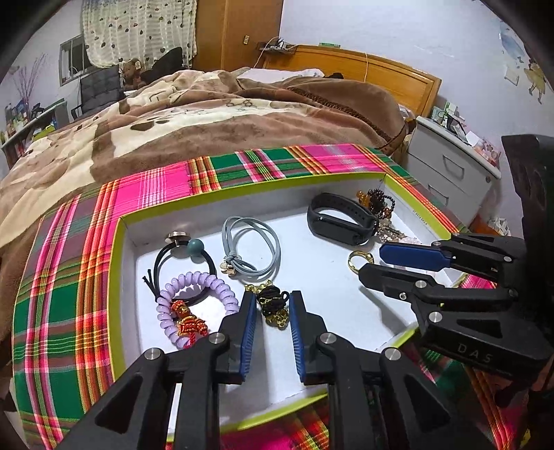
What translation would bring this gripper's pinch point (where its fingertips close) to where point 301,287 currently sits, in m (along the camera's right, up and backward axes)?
(0.019, 0.003, -0.017)

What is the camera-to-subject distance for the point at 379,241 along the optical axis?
18.6 cm

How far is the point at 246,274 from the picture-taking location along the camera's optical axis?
145mm

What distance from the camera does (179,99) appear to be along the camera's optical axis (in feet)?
2.261

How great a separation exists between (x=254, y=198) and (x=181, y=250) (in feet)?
0.244

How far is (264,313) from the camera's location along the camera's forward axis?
4.97 inches

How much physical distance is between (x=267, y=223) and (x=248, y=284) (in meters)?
0.063

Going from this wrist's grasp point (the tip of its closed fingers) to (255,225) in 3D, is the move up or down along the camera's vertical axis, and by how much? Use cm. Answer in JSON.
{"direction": "up", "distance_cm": 4.9}

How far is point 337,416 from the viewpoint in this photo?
42mm

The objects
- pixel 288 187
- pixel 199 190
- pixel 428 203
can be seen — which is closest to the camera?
pixel 288 187

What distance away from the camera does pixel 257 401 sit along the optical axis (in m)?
0.094

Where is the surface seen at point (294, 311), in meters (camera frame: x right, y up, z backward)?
(0.010, -0.034, -0.099)

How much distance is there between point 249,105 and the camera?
70.0 centimetres

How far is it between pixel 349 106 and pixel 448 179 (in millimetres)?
481

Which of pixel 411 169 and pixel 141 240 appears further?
pixel 411 169

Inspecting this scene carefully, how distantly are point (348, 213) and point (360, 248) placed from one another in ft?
0.141

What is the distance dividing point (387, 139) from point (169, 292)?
2.573 feet

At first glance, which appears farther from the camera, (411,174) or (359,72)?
(359,72)

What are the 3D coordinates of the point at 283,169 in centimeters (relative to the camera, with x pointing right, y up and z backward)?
(1.1, 9.2, -25.8)

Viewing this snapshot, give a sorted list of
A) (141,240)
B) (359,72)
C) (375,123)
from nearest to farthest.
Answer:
1. (141,240)
2. (375,123)
3. (359,72)

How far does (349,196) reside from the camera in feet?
0.716

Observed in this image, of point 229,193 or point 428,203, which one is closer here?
point 229,193

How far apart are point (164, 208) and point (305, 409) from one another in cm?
16.9

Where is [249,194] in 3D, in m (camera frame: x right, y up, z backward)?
(-0.021, 0.040, -0.175)

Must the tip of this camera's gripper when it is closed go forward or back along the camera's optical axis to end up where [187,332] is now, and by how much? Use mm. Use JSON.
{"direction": "back", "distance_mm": 26}

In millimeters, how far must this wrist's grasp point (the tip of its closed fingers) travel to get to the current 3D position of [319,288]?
37

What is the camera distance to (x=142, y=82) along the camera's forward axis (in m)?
1.273
